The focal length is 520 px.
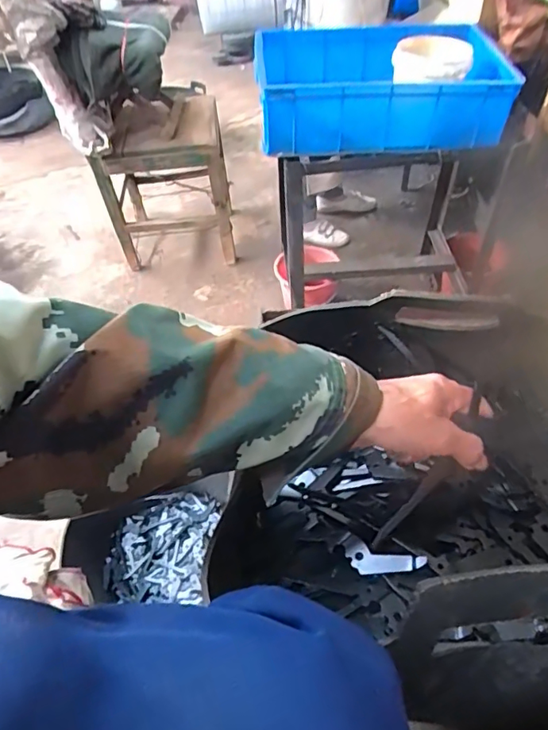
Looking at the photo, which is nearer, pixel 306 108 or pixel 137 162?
pixel 306 108

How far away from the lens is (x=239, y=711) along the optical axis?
0.197m

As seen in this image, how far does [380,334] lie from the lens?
0.530 metres

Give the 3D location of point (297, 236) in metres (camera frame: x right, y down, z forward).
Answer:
(0.061, -0.336, 1.343)

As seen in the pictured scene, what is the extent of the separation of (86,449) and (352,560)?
0.228 meters

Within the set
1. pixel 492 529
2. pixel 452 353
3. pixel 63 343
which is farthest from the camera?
pixel 452 353

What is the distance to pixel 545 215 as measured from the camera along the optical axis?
59.22 inches

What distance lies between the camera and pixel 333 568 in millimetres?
406

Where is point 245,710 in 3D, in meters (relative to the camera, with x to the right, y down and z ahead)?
(-0.011, 0.132, 0.197)

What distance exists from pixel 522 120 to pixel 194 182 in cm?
131.7

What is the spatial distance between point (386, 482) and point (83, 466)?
0.906 feet

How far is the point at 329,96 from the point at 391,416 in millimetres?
866

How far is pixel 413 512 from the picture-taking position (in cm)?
41.2

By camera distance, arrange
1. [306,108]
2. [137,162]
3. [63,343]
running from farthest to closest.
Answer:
[137,162] → [306,108] → [63,343]

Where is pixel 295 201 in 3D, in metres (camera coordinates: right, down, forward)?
(0.053, -0.394, 1.239)

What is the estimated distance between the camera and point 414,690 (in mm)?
307

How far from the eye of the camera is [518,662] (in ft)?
1.035

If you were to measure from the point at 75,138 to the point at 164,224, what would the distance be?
40.9 cm

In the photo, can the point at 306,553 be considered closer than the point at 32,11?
Yes

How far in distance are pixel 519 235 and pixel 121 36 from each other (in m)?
1.287

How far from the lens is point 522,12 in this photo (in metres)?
1.241

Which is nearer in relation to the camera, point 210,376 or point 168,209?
point 210,376

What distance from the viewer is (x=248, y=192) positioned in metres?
2.347
